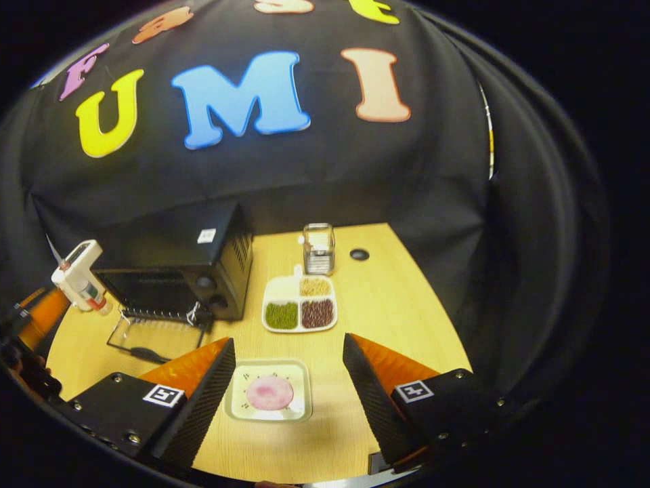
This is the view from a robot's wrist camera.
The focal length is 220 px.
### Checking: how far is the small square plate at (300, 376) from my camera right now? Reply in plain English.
The distance from the camera to the small square plate at (300, 376) is 0.310 m.

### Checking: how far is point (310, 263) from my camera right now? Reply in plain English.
The distance from the camera to point (310, 263) is 0.531 m.

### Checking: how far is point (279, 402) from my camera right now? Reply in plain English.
The distance from the camera to point (279, 402) is 0.259 m.

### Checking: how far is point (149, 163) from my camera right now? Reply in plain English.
The distance from the camera to point (149, 163) is 0.437 m.

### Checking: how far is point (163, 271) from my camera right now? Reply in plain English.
The distance from the camera to point (163, 271) is 0.295 m.

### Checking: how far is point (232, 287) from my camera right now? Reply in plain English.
The distance from the camera to point (232, 287) is 0.366 m.

